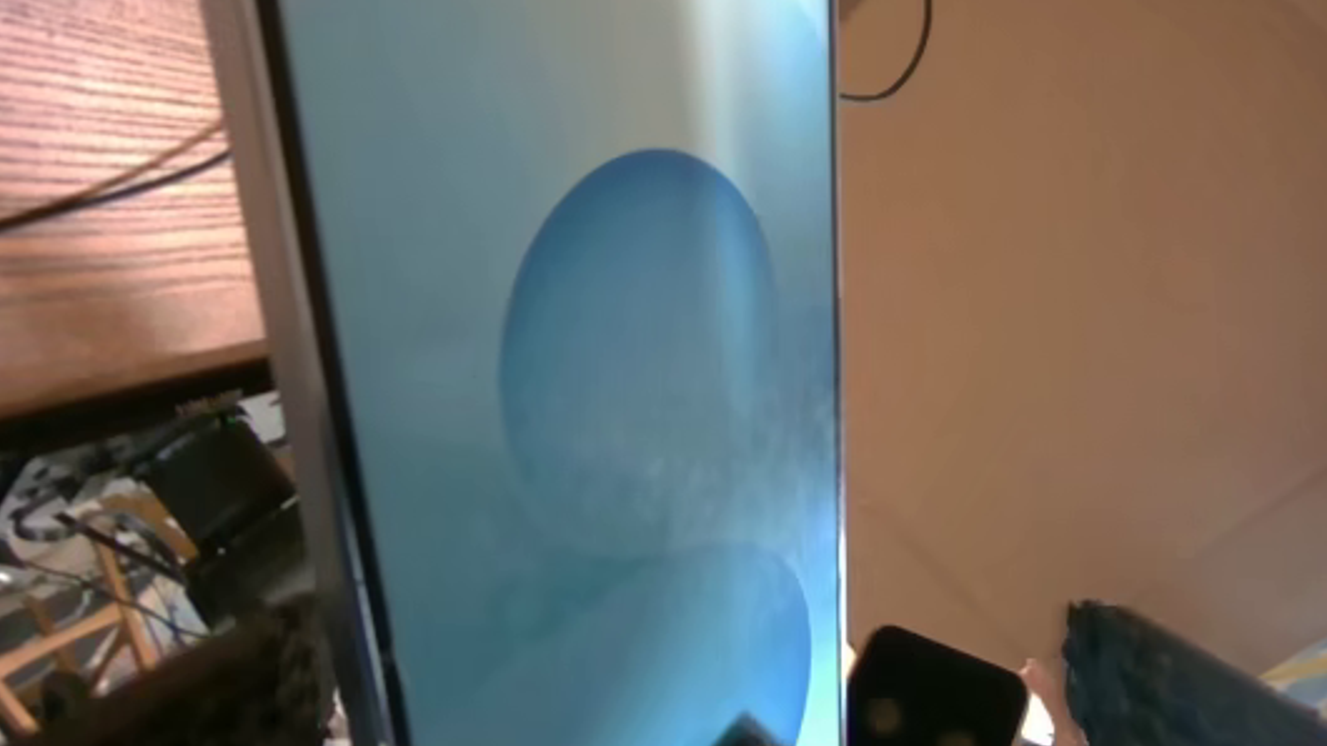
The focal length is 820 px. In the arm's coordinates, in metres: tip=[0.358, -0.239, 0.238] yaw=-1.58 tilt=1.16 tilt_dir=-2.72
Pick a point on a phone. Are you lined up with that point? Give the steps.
Phone: pixel (569, 349)
Going straight down, the gripper lands at: (709, 637)
Error right in the picture ~ 0.013 m, ignoring height (the point only appears left of the landing spot because of the viewpoint)
Error up in the picture ~ 0.025 m
Picture right, in the arm's axes = (cos(yaw), sin(yaw)) = (cos(-1.58), sin(-1.58)) = (-0.009, -1.000)
Picture up, in the arm's axes = (-sin(yaw), cos(yaw)) = (1.000, -0.009)
Move = error right * picture right + error up * picture up = 0.013 * (-0.009, -1.000) + 0.025 * (1.000, -0.009) = (0.025, -0.013) m
Target = tip + move = (0.358, -0.239) + (0.025, -0.013) = (0.383, -0.252) m
Length of the move = sqrt(0.025**2 + (-0.013)**2) = 0.028 m
Lined up (within 0.02 m)? 0.028 >= 0.02, so no
